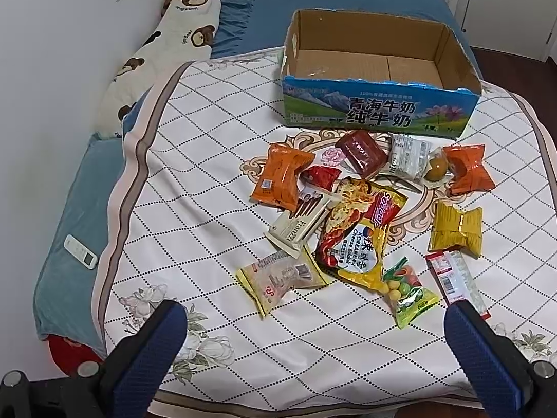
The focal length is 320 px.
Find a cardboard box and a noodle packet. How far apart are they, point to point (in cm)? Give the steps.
Cardboard box: at (367, 70), depth ≈ 60.6 cm
Noodle packet: at (355, 233), depth ≈ 44.9 cm
Gap across the image ≈ 32.9 cm
Depth gap = 60.6 - 44.9 = 15.7 cm
Distance = sqrt(gap across the image^2 + depth gap^2) = sqrt(32.9^2 + 15.7^2) = 36.5 cm
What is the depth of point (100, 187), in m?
0.842
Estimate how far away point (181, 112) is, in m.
0.527
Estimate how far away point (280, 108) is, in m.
0.538
